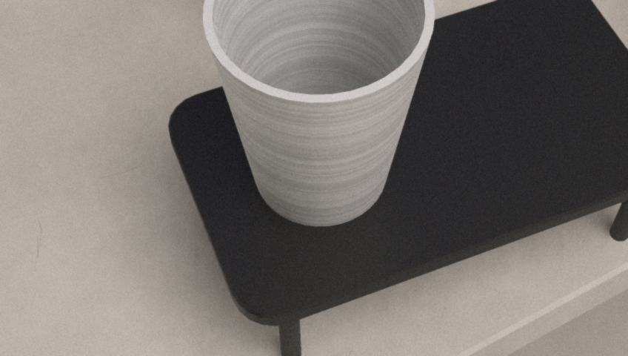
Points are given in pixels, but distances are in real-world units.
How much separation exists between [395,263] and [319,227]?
1.27 inches

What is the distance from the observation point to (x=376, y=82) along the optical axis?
1.048ft

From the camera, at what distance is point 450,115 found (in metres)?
0.426

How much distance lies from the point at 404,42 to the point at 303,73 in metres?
0.054

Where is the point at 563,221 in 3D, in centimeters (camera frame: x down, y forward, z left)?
(1.7, 40.4, -9.6)

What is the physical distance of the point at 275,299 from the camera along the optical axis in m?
0.381

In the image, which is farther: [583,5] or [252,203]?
[583,5]

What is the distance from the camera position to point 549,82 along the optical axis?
434mm

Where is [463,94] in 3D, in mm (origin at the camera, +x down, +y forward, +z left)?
(-34, 432, -62)

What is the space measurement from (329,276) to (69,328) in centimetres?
12.6

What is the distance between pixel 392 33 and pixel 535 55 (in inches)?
3.90

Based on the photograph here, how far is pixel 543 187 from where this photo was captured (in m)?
0.406

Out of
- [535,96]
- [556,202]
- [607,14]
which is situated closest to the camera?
[556,202]

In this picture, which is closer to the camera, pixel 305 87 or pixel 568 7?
pixel 305 87

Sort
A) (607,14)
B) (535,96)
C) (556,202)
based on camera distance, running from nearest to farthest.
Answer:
(556,202), (535,96), (607,14)

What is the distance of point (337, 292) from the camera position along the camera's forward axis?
0.382 metres

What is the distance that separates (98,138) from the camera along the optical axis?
496 mm

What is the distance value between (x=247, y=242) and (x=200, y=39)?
0.168 m

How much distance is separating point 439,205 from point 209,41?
0.121 metres

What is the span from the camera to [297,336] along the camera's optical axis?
1.353 ft

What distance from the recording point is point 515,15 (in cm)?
45.5

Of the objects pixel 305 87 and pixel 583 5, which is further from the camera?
pixel 583 5

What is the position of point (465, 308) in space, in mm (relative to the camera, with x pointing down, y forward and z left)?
(55, 445, -64)
